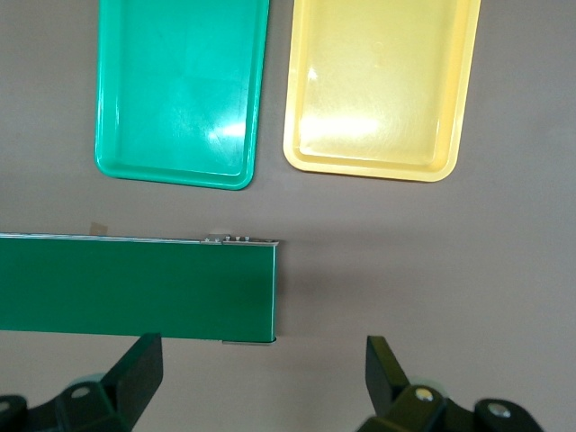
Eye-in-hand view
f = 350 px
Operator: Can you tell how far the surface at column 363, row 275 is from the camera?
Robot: 22.8 in
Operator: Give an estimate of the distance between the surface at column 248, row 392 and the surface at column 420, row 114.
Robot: 21.8 in
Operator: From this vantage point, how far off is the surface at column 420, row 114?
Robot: 21.4 in
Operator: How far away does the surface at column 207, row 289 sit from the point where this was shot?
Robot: 20.5 in
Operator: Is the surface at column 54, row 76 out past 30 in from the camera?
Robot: no
